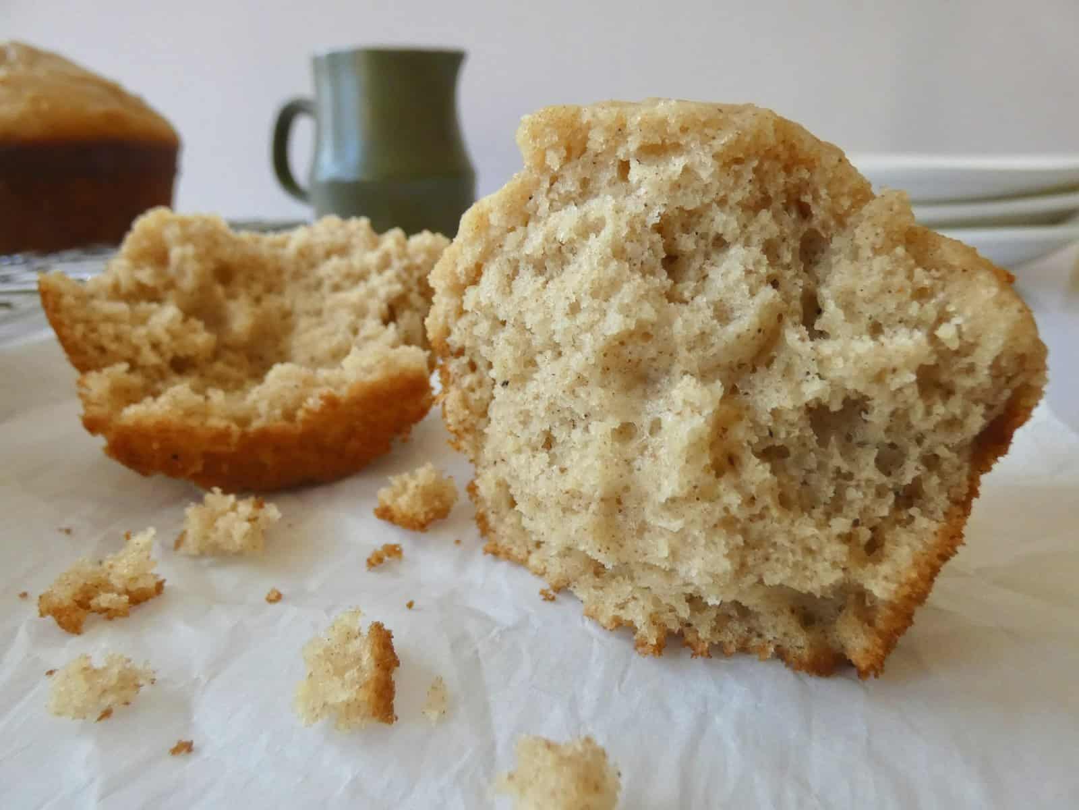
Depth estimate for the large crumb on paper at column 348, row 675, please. 13.1 centimetres
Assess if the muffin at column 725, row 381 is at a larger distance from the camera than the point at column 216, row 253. No
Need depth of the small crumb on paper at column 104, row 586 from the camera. 14.6 centimetres
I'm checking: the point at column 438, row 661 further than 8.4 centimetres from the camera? Yes
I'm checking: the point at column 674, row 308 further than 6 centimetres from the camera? Yes
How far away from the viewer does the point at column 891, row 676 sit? 13.4 centimetres
